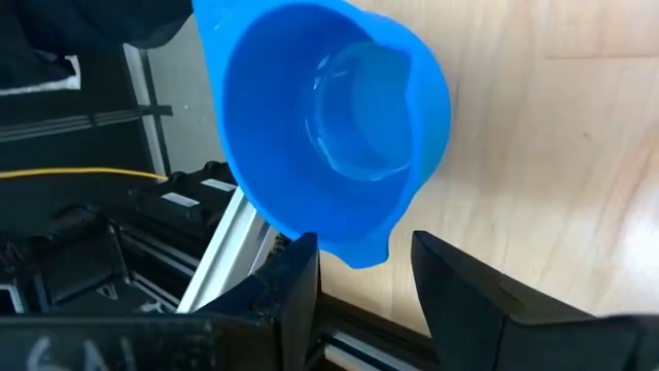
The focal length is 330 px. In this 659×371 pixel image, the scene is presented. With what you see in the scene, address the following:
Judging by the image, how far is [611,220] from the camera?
0.104m

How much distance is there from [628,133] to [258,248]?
0.140 metres

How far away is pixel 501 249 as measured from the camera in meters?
0.128

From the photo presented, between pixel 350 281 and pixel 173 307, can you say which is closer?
pixel 350 281

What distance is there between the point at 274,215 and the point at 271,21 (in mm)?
67

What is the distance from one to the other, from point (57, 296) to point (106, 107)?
4.655 feet

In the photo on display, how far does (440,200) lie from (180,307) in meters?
0.120

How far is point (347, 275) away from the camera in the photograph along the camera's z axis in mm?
181

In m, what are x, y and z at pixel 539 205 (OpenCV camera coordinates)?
(0.072, 0.007, 0.115)

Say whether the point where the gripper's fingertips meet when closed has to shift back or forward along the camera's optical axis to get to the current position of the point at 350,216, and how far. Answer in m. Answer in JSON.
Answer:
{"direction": "forward", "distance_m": 0.019}

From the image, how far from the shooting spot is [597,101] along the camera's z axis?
0.097 m

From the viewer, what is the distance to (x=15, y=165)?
1.263m

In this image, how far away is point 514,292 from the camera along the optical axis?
65mm

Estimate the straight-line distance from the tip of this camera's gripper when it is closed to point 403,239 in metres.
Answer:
0.049

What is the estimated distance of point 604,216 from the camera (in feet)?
0.345

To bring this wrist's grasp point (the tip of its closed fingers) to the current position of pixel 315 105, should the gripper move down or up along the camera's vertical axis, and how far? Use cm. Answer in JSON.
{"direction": "up", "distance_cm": 5.3}

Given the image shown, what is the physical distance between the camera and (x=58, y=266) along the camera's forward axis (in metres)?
0.282

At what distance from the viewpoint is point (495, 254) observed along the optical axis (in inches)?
5.11

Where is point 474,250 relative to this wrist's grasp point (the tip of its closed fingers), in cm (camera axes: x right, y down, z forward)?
(4.6, 0.8, 2.5)

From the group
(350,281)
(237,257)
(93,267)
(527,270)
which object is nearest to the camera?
(527,270)

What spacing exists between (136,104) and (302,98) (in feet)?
5.417

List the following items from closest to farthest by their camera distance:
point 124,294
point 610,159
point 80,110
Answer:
point 610,159, point 124,294, point 80,110

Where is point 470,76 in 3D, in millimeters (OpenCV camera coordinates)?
(47, -38, 115)

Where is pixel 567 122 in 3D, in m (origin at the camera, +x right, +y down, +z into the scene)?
(0.073, -0.020, 0.103)

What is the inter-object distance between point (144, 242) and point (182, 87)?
1.349 m

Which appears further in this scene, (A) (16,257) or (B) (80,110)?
(B) (80,110)
